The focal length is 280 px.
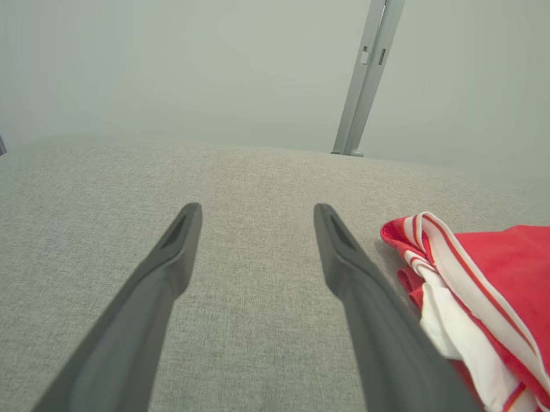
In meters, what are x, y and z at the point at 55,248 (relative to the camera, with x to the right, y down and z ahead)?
(-0.187, 0.037, 0.219)

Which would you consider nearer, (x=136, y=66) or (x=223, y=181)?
(x=223, y=181)

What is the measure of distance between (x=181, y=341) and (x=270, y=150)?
1.040ft

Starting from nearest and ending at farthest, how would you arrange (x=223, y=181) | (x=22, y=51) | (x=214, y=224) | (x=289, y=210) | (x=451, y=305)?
(x=451, y=305), (x=214, y=224), (x=289, y=210), (x=223, y=181), (x=22, y=51)

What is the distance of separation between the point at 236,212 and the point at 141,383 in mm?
228

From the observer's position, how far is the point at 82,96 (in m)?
0.672

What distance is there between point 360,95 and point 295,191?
505 millimetres

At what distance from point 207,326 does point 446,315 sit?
0.512 feet

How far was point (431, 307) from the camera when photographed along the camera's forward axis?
19.4 centimetres

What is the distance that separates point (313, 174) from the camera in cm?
37.5

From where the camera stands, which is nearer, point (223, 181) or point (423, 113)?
point (223, 181)

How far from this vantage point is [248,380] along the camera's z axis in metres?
0.169

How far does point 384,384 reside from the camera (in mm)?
60

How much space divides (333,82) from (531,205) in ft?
1.546

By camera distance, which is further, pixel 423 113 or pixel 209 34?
pixel 423 113

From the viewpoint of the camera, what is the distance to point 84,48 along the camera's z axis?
607 millimetres

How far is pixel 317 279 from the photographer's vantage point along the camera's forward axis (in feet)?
0.759

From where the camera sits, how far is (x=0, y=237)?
0.220 m

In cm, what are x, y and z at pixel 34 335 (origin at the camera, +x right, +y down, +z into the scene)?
(-15.8, 8.6, 16.6)

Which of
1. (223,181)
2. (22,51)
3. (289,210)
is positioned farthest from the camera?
(22,51)

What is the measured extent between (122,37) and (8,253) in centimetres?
60.2

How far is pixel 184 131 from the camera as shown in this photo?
29.19 inches

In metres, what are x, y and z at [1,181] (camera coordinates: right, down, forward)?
(-0.323, -0.029, 0.291)
